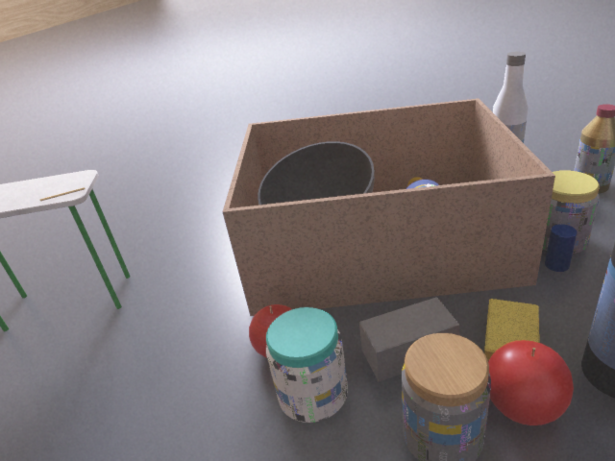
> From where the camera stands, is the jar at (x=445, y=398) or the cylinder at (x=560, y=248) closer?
jar
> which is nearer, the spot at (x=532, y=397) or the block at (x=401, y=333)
spot at (x=532, y=397)
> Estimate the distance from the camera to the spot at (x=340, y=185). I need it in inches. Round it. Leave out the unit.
28
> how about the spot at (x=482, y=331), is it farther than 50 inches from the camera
no
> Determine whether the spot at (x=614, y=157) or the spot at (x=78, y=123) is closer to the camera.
spot at (x=614, y=157)
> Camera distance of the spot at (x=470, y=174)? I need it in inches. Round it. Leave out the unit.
34
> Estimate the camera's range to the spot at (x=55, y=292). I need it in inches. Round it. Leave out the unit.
30
